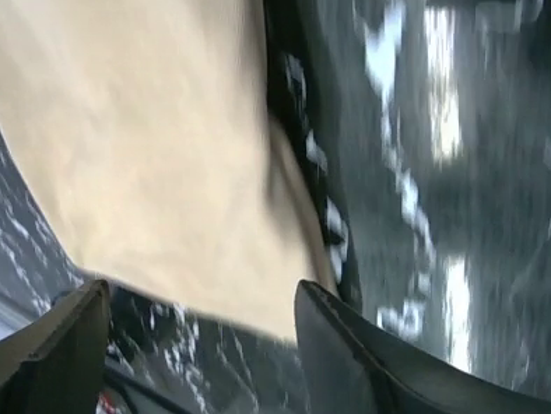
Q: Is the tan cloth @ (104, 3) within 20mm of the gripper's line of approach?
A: No.
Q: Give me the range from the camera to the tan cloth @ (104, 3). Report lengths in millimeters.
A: 208mm.
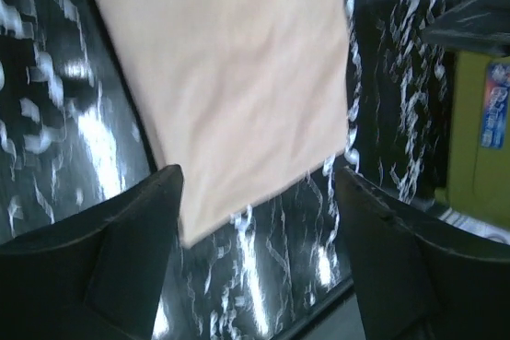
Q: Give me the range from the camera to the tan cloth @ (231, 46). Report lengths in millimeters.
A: 289mm.
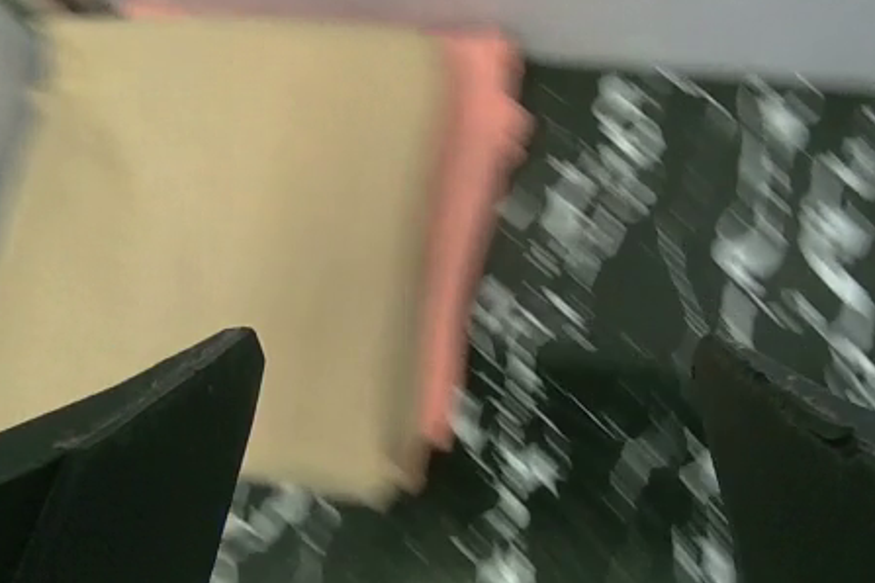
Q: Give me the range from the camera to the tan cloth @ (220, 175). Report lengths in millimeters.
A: 381mm.
